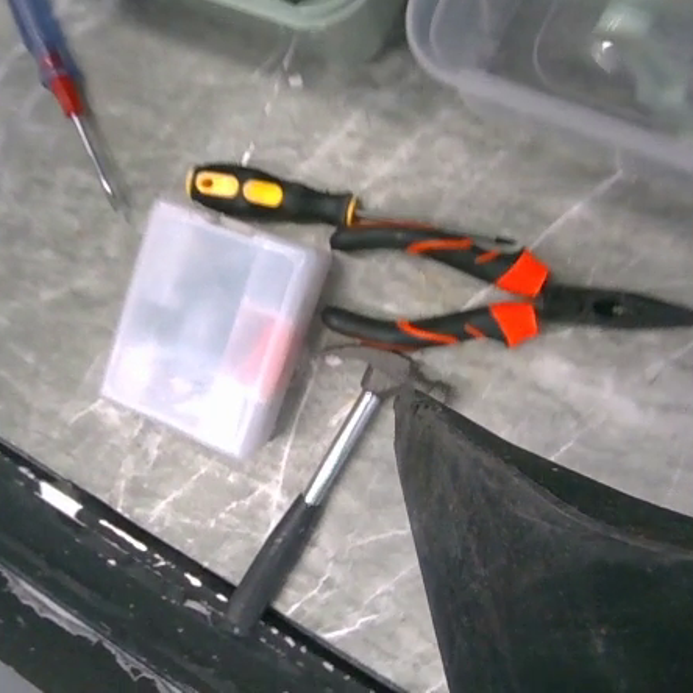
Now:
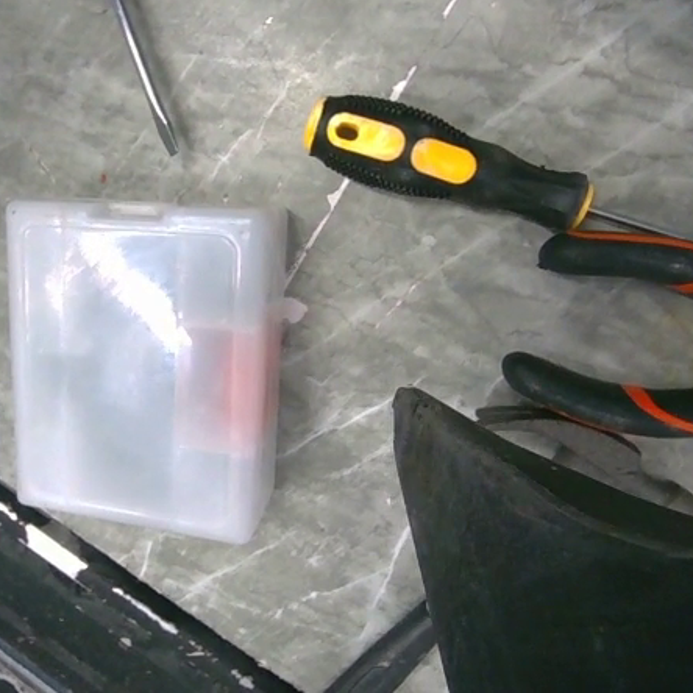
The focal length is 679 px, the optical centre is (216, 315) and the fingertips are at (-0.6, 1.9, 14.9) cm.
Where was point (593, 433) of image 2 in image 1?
[383, 352]
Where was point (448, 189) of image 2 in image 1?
[270, 210]
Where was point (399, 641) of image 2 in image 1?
[288, 522]
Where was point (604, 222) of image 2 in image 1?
[373, 220]
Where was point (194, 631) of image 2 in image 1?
[157, 546]
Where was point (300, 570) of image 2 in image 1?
[223, 487]
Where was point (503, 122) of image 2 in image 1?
[307, 169]
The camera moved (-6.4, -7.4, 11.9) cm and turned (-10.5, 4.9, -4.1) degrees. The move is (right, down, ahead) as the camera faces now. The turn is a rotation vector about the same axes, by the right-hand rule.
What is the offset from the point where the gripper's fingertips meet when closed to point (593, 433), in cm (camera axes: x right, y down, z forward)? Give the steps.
Match in image 1: (383, 352)
Lens distortion: small
Without the rotation = (383, 352) rotated by (10.5, -4.9, 4.1) degrees = (325, 237)
Parallax in x = 325 - 593 = -268 px
Pixels from centre = 325 - 216 = 109 px
Depth = (focal length * move right - pixels from centre * move ahead) / parallax = (679 * (-6.4) - 109 * 11.9) / (-268) = (-4345.6 - 1297.1) / (-268) = -5642.7 / (-268) = 21.1 cm
Right of the camera = (x - centre x) * depth / focal length = (593 - 216) * 21.1 / 679 = 11.7 cm
Down from the camera = (y - centre y) * depth / focal length = (433 - 315) * 21.1 / 679 = 3.7 cm
From the fingertips = (right, down, depth) - fingertips = (11.7, 3.7, 21.1) - (-0.6, 1.9, 14.9) = (12.3, 1.8, 6.2) cm
Between the fingers? no
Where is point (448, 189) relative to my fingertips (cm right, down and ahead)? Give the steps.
Match in image 1: (270, 210)
Lens distortion: small
Without the rotation = (270, 210) rotated by (10.5, -4.9, 4.1) degrees = (225, 80)
Parallax in x = 225 - 448 = -223 px
Pixels from centre = 225 - 216 = 9 px
Depth = (focal length * move right - pixels from centre * move ahead) / parallax = (679 * (-6.4) - 9 * 11.9) / (-223) = (-4345.6 - 107.1) / (-223) = -4452.7 / (-223) = 20.0 cm
Right of the camera = (x - centre x) * depth / focal length = (448 - 216) * 20.0 / 679 = 6.8 cm
Down from the camera = (y - centre y) * depth / focal length = (189 - 315) * 20.0 / 679 = -3.7 cm
From the fingertips = (right, down, depth) - fingertips = (6.8, -3.7, 20.0) - (-0.6, 1.9, 14.9) = (7.4, -5.6, 5.1) cm
Between the fingers? no
